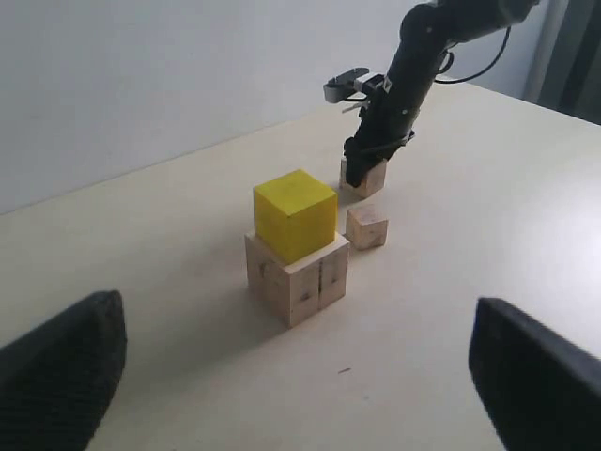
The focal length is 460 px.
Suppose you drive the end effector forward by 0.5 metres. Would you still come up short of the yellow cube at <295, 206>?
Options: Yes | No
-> No
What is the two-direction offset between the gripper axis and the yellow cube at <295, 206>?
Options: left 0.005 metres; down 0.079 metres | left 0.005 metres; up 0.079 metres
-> left 0.005 metres; down 0.079 metres
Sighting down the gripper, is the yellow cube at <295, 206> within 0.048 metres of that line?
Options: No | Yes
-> No
